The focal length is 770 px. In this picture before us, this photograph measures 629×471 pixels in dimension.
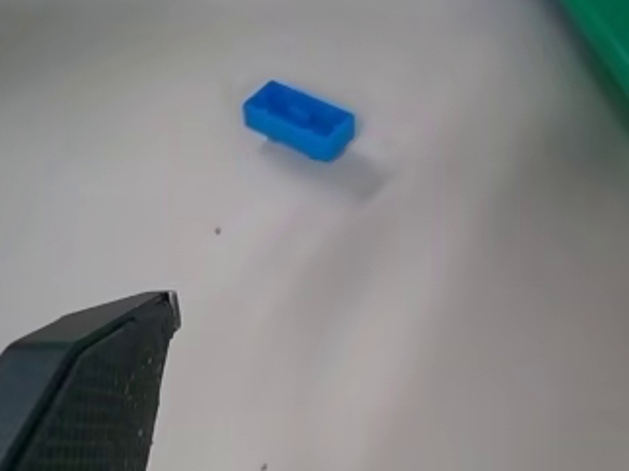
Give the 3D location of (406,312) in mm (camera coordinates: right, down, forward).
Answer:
(25, 21, 210)

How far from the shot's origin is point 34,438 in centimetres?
6.7

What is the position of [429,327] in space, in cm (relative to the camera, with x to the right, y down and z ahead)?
(3.1, 2.5, 20.6)

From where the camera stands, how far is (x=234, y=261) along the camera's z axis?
0.23m

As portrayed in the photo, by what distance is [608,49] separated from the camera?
22.6cm

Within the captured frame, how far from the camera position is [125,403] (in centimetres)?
8.7

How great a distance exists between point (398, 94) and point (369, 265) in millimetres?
78

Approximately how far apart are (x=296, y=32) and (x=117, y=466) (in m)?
0.24

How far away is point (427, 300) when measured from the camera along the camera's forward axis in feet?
0.69

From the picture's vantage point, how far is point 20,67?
29.3 cm

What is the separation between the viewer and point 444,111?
10.33 inches

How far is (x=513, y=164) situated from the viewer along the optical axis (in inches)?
9.59

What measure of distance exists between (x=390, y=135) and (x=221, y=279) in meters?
0.08

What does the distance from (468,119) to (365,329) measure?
0.09 metres

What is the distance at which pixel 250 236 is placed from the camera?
23.2 centimetres

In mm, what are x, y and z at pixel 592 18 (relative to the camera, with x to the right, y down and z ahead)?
(87, -68, 232)

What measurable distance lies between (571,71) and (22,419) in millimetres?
247
